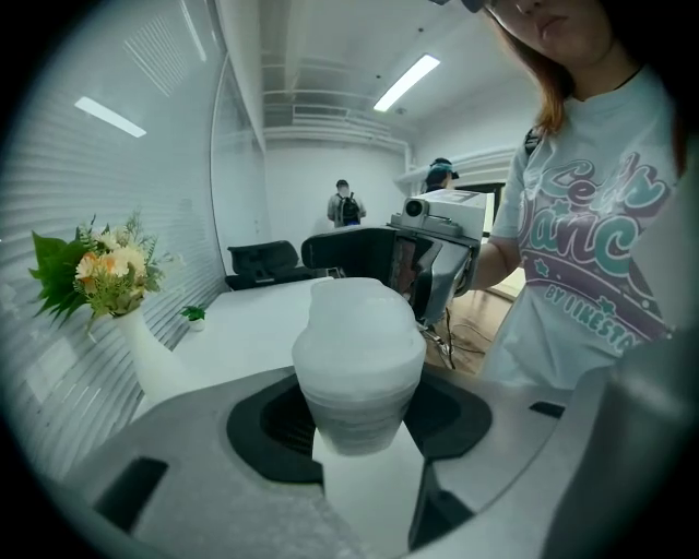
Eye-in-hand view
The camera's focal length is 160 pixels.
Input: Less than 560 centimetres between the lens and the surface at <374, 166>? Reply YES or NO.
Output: YES
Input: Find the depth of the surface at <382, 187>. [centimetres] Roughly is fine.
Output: Approximately 327 centimetres.
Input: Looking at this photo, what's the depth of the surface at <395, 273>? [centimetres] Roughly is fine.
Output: I'd estimate 17 centimetres.
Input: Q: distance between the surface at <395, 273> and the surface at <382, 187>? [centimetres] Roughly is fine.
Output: Roughly 376 centimetres.
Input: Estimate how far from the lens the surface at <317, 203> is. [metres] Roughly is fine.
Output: Looks like 2.87 metres.
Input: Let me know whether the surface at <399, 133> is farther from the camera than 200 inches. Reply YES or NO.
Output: NO
